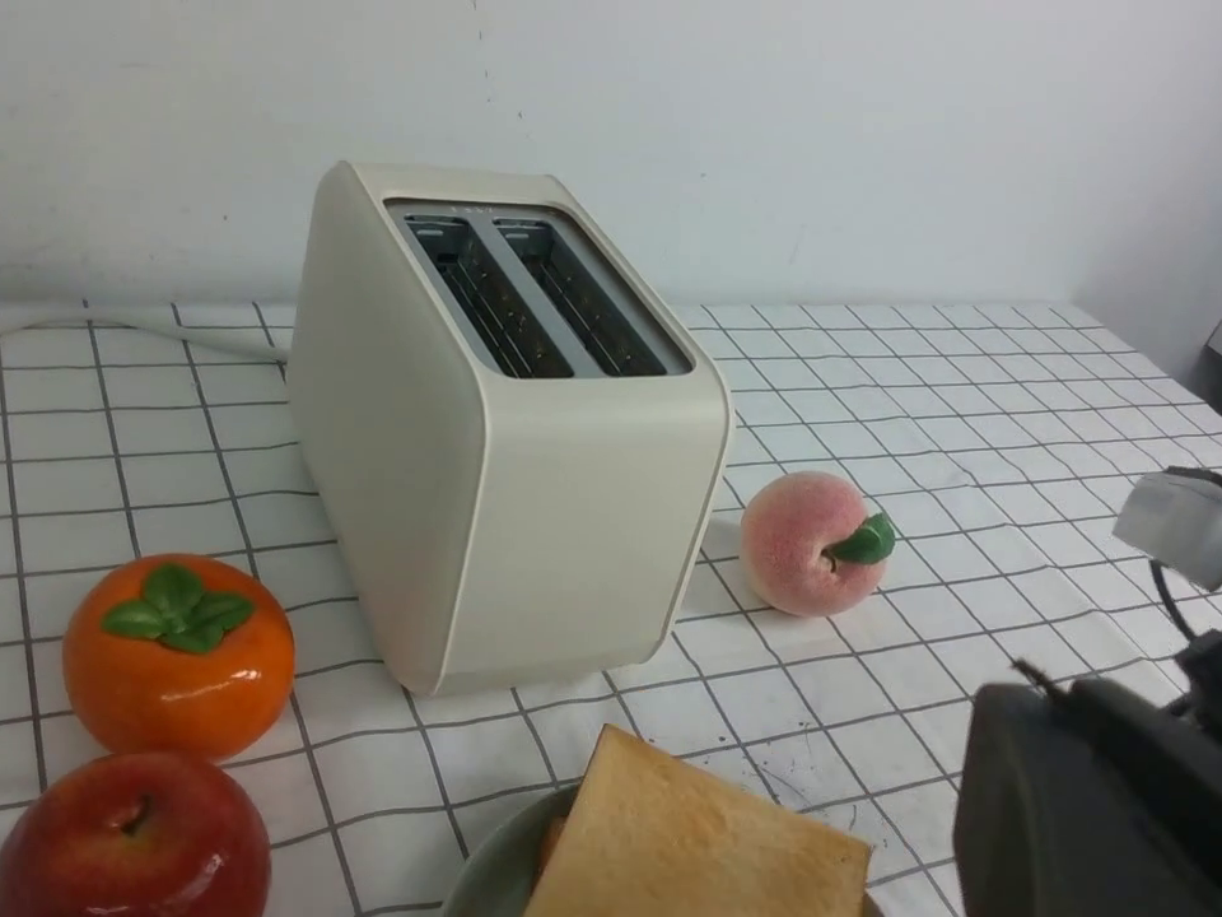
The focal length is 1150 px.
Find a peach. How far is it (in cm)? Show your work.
Pixel: (808, 543)
Endpoints: (758, 493), (865, 599)
Size in the image = √((865 - 758)² + (599 - 493)²) = 151 px
Real size ≈ 7.6 cm
Distance from the camera = focal length · real size / size in the image = 1150 · 7.6 / 151 = 57.9 cm
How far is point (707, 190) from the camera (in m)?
0.832
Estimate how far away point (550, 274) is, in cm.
53.4
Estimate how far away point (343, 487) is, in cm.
52.3
